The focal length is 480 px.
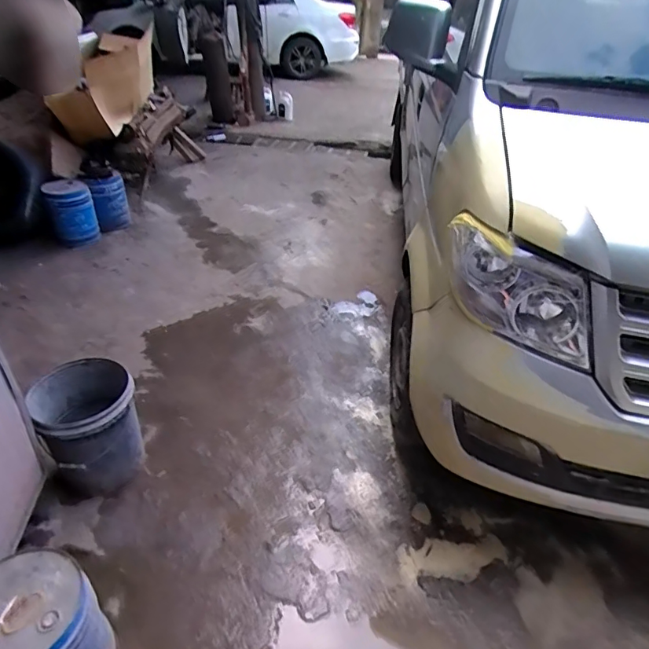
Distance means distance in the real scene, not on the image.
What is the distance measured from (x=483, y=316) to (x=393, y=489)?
90.7 centimetres

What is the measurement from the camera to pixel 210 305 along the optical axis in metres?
2.736

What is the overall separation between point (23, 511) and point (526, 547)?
5.152 feet

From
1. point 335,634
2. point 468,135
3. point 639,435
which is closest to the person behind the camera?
point 639,435

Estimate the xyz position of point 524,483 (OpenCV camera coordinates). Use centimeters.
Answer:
(57.0, 45.3, 135.4)

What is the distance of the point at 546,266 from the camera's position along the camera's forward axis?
103.3 centimetres

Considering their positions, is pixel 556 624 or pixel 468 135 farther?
pixel 556 624

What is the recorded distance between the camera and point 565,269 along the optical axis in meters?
1.012

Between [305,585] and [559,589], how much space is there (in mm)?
806

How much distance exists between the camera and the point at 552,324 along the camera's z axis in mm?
1160

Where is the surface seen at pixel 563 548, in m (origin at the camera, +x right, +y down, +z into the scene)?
(0.826, 0.775, 1.641)

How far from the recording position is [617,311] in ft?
3.235

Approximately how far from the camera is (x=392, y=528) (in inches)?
64.94

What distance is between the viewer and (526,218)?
40.19 inches

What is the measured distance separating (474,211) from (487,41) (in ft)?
1.720

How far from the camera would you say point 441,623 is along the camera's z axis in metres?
1.391

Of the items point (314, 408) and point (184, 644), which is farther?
point (314, 408)

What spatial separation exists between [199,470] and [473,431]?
1082 millimetres

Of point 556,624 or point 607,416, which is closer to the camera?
point 607,416

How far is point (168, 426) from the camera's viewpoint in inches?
78.42

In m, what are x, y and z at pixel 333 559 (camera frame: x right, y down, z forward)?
(0.029, 0.757, 1.533)

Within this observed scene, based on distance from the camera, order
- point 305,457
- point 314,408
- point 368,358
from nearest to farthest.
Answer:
point 305,457
point 314,408
point 368,358

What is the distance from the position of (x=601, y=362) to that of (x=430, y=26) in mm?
1100
